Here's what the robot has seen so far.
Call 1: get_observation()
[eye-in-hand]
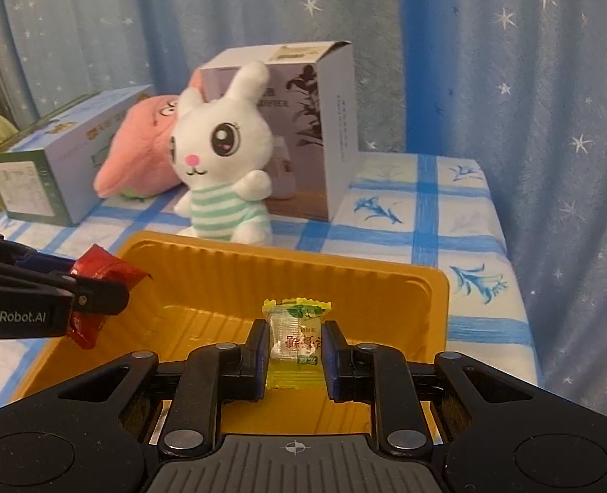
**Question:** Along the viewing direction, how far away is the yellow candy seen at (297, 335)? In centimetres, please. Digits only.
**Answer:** 14.1

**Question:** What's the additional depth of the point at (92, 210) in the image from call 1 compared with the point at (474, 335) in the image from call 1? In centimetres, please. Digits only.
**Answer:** 22.5

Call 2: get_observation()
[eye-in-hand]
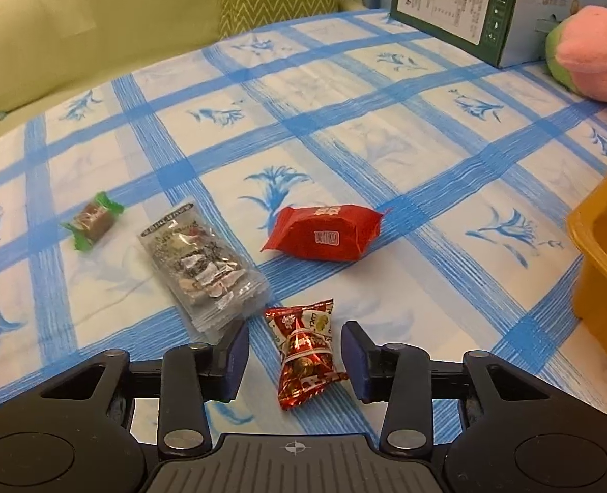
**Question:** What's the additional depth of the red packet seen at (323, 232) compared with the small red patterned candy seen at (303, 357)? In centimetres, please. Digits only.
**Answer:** 3.8

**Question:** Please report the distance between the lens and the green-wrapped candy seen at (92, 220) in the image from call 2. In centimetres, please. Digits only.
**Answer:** 22.4

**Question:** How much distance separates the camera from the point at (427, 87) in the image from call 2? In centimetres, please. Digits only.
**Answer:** 35.0

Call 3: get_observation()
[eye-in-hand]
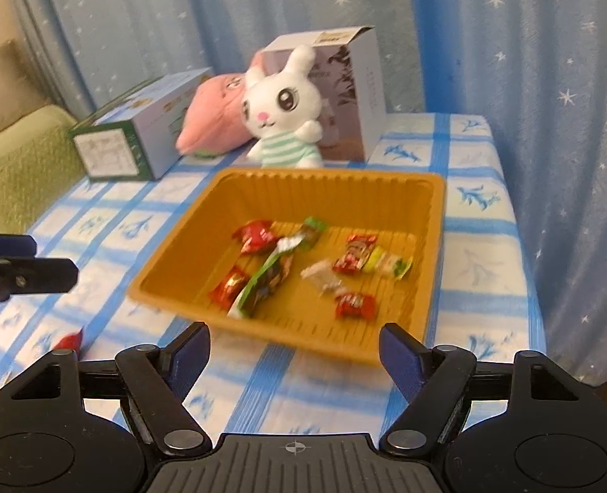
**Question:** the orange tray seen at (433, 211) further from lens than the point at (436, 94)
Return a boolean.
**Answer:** false

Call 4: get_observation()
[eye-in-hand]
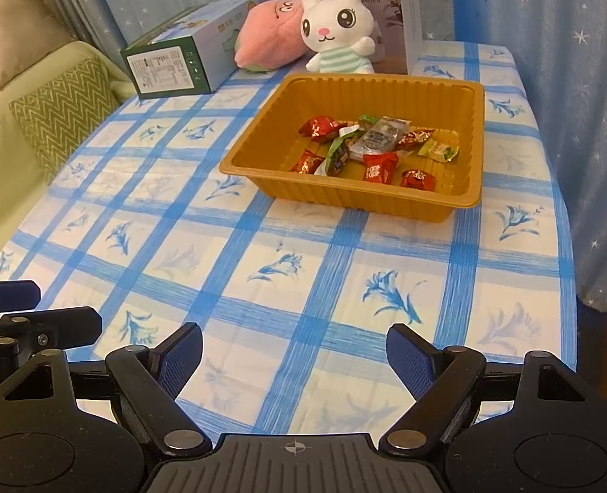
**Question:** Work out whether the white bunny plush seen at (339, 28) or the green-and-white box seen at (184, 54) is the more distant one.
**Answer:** green-and-white box

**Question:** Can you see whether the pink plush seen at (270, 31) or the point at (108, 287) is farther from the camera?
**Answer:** pink plush seen at (270, 31)

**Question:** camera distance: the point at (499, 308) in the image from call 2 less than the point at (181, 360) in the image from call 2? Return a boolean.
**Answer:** false

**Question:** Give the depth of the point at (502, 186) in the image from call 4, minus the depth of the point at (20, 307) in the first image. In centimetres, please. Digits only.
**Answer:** 28.7

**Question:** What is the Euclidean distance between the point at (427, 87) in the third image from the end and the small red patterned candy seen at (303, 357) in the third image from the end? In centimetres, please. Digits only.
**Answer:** 30.7

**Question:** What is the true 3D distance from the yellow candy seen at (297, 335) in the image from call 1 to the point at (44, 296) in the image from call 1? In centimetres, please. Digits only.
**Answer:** 9.9

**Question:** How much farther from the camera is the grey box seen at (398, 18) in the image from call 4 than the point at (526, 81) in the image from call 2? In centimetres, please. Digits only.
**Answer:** 12.1

